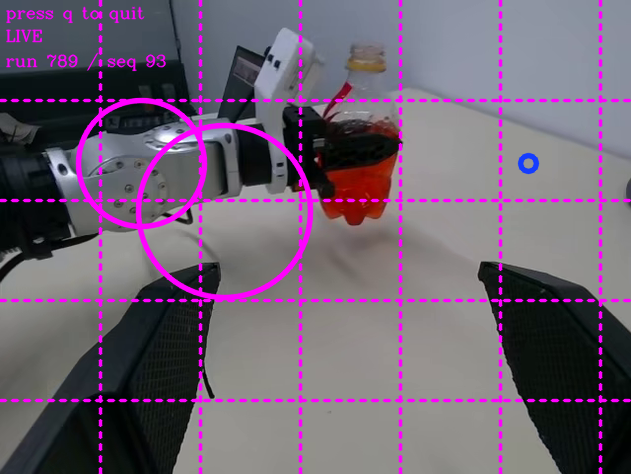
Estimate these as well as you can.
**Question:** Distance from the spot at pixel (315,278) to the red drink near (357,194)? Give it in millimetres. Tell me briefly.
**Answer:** I get 88 millimeters.

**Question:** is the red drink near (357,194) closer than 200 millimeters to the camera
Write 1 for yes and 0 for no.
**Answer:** 0

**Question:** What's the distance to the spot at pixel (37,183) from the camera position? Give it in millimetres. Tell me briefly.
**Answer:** Looks like 235 millimeters.

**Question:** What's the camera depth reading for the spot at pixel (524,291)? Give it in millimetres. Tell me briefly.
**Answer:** It's about 83 millimeters away.

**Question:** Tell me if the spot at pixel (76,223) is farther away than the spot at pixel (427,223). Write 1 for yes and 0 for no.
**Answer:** 0

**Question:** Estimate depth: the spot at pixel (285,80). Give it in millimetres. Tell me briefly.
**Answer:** The spot at pixel (285,80) sits about 270 millimeters away.

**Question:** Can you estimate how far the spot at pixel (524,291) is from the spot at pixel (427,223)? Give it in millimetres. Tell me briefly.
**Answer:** About 353 millimeters, straight-line.

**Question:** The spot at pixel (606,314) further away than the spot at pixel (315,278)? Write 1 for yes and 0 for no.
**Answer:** 0

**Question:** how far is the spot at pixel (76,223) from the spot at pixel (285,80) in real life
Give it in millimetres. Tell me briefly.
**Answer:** Approximately 170 millimeters.

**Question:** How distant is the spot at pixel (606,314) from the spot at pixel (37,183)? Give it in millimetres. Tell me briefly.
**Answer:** Best guess: 282 millimeters.

